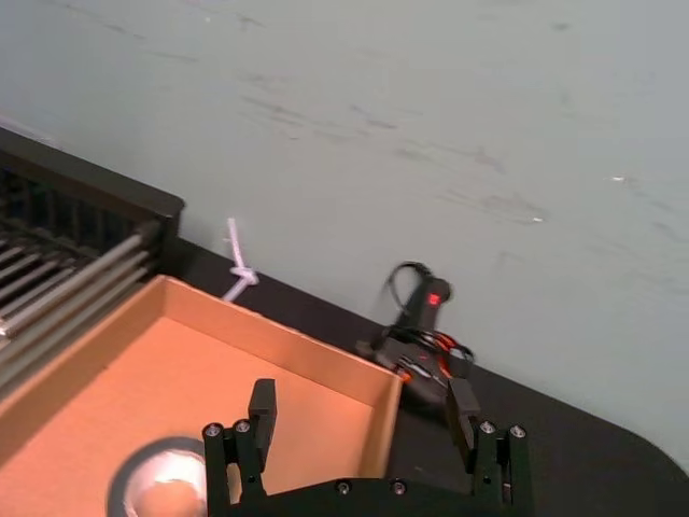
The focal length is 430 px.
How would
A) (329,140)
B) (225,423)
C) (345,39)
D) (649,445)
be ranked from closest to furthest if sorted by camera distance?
(225,423) < (345,39) < (329,140) < (649,445)

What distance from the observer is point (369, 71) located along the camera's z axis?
32.5 cm

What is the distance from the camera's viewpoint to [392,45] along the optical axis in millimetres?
313

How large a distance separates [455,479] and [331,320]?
0.563ft

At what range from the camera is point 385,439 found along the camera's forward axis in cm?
26.5

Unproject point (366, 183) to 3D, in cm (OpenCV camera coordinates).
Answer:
(1.7, -7.0, 36.8)

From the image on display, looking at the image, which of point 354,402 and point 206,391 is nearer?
point 206,391

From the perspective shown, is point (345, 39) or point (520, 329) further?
point (520, 329)

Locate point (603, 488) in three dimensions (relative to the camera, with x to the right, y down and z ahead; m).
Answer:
(0.203, 0.177, 0.333)

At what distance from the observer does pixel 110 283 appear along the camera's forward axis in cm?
28.5

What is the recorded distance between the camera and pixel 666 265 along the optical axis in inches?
13.19

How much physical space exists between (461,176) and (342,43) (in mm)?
138

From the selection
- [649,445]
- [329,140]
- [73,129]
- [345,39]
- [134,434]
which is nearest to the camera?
[134,434]

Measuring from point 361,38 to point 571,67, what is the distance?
5.90 inches

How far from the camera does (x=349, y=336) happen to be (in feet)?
1.285

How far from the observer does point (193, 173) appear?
1.355ft

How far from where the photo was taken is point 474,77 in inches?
12.11

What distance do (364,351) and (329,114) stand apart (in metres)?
0.197

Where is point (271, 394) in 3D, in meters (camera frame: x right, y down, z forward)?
(-0.030, 0.052, 0.170)

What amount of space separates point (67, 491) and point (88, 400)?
0.059 metres

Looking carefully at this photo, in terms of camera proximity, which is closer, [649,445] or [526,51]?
[526,51]

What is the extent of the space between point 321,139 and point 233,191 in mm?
106

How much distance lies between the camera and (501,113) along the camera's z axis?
1.030 ft
